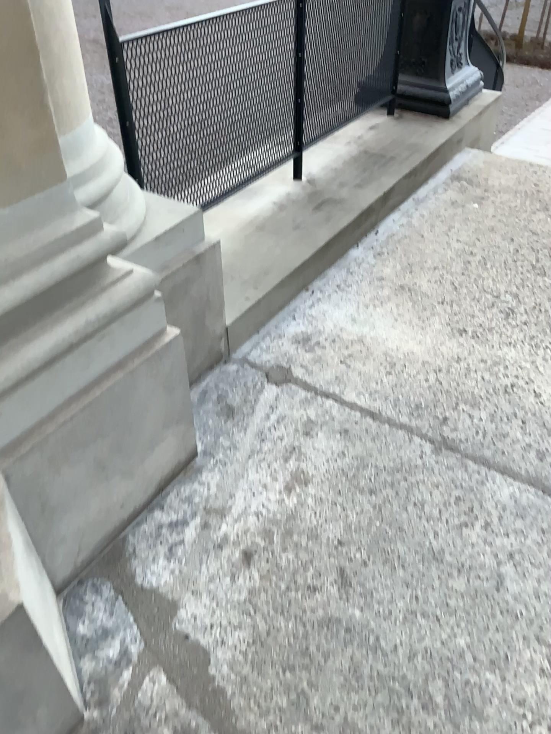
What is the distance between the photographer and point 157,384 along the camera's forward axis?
155cm

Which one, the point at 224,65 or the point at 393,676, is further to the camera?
the point at 224,65

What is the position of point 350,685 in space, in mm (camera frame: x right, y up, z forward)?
(166, -715, 1343)

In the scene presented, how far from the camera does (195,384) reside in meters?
2.10

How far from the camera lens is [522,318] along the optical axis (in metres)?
2.42

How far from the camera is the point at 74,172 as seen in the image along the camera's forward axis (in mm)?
1373

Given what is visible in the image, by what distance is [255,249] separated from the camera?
259 cm

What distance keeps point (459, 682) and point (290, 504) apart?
607mm

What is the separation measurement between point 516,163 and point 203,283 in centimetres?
263

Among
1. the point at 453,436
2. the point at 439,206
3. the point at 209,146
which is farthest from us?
the point at 439,206

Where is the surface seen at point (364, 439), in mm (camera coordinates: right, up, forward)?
(283, -250, 1924)

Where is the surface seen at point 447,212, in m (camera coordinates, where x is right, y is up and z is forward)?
(0.90, 0.77, 3.19)

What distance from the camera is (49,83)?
129cm

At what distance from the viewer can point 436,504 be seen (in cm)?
172

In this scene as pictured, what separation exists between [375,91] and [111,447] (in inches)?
113

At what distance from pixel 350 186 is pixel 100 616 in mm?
2325

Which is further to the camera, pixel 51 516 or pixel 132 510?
pixel 132 510

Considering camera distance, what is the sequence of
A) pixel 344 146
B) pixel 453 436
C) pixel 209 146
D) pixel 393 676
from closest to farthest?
pixel 393 676 → pixel 453 436 → pixel 209 146 → pixel 344 146

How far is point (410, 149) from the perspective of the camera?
348 centimetres

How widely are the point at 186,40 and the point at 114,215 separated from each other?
87cm

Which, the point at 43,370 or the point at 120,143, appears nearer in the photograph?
the point at 43,370

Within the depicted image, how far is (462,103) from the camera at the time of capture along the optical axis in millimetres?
4043

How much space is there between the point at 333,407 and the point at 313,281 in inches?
28.7
